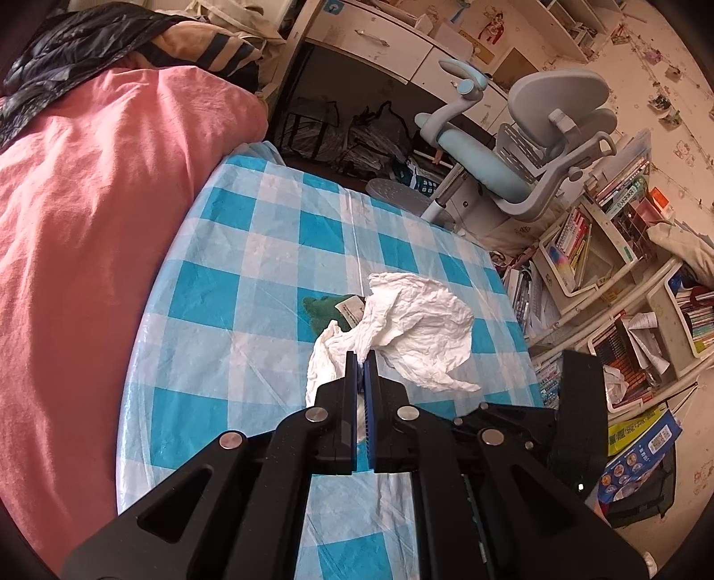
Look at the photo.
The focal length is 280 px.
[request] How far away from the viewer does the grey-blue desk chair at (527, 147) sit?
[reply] 556 millimeters
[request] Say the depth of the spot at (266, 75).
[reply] 638 millimeters
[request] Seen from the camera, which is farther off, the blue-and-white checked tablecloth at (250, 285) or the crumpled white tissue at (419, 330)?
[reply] the blue-and-white checked tablecloth
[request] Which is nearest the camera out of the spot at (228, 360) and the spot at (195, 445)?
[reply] the spot at (195, 445)
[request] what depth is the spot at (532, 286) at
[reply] 863 millimeters
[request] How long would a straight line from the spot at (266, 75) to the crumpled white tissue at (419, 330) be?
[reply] 909 millimeters
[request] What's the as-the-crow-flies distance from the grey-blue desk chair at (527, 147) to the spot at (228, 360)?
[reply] 792 millimeters
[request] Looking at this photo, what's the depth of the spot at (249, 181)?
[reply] 304 millimeters
